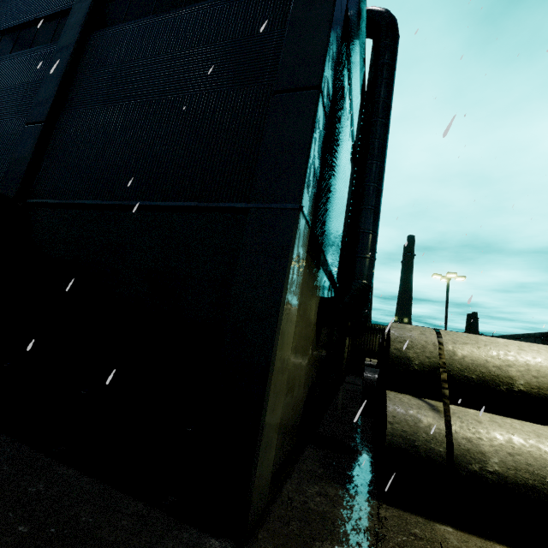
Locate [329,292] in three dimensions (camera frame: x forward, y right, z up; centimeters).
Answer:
(1066, 215, -72)

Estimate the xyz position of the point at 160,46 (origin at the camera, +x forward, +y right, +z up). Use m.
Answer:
(7.45, -3.08, 6.18)

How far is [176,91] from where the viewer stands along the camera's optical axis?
6801mm

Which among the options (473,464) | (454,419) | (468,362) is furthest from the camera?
(468,362)

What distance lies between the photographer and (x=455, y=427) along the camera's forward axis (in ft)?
18.4

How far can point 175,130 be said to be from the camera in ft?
21.2

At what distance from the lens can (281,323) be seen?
4406 millimetres

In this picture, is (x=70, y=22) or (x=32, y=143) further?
(x=70, y=22)

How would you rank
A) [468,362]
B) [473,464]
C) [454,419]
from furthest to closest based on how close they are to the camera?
[468,362] > [454,419] > [473,464]

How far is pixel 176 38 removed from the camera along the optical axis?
7.31 meters

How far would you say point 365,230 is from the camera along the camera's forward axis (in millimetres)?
8758

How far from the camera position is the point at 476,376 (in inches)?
248

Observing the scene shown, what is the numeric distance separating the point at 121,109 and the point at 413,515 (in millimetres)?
11436

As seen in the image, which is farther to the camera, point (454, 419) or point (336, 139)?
point (336, 139)

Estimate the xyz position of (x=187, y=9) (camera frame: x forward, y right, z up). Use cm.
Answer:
(748, -237, 721)

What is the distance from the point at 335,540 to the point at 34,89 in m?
14.2

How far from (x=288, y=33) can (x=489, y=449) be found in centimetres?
931

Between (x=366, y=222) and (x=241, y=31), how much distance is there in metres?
6.04

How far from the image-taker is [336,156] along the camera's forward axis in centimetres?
891

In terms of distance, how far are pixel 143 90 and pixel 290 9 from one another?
4104mm

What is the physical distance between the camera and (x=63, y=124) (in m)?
7.97

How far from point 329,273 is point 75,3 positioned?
40.2 ft

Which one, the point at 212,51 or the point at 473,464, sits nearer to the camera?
the point at 473,464
